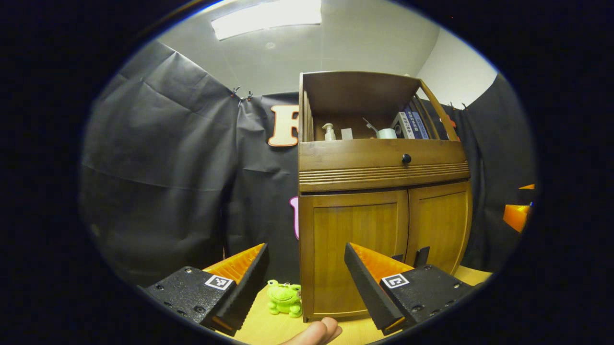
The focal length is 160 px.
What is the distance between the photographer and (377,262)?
96 millimetres

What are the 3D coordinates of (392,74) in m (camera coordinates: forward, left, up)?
(0.453, -0.374, 0.493)

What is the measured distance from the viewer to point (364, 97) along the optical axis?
0.620m

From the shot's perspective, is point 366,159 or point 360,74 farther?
point 360,74

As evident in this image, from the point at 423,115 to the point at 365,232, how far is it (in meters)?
0.636

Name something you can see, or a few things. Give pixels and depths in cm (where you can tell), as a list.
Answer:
- small green frog toy [285, 298]
- pale wooden worktop [268, 330]
- double-door shoe cabinet [379, 191]: 32.9 cm
- pump bottle [329, 132]: 57.2 cm
- round dark knob [406, 158]: 31.6 cm

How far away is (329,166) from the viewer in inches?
13.73

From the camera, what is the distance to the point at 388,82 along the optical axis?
49.9 cm

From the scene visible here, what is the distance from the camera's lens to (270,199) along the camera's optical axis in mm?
680

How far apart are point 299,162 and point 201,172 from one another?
392mm

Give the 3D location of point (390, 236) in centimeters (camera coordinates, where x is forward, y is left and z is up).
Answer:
(30.1, -20.3, -17.2)

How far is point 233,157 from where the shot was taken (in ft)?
2.120

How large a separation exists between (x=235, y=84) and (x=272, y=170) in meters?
1.552

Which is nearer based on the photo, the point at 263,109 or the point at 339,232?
the point at 339,232

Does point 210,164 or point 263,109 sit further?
point 263,109

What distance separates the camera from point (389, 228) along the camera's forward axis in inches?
12.04

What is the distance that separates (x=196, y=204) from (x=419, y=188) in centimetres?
68.8

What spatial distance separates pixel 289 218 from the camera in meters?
0.666
